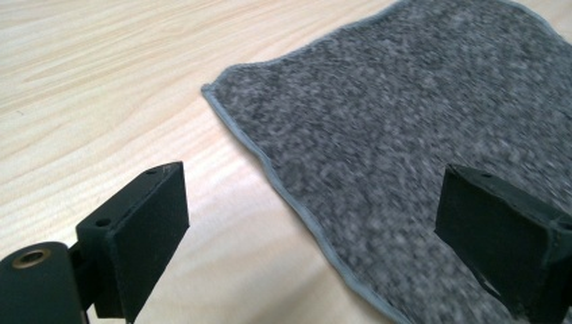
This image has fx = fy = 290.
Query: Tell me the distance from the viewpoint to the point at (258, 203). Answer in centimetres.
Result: 15.7 centimetres
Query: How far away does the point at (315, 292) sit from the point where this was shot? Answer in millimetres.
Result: 136 millimetres
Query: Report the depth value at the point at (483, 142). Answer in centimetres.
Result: 18.6 centimetres
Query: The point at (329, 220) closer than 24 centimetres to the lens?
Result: yes
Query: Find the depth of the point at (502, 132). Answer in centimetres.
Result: 19.1 centimetres
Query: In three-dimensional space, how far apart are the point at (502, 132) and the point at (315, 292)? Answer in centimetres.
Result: 16.1 centimetres
